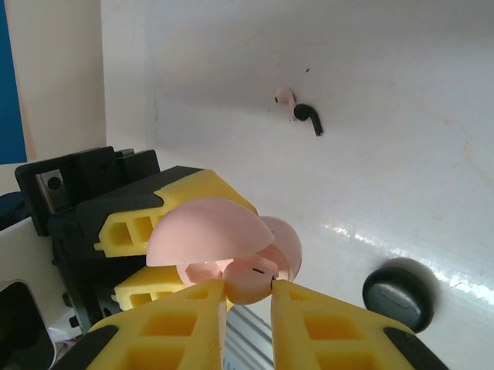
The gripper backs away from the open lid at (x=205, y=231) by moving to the right.
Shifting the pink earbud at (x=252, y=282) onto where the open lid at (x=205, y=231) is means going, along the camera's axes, 0.014 meters left, 0.015 meters up and 0.000 meters forward.
